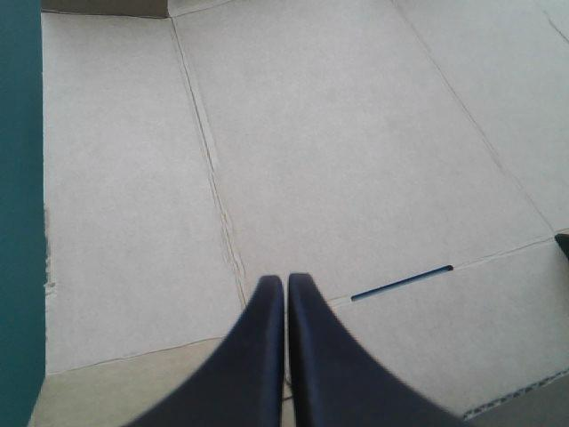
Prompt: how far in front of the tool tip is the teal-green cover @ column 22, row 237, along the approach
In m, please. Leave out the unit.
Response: 0.161

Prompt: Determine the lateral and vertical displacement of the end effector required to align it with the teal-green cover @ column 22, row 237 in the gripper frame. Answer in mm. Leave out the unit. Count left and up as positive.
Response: (168, -59)

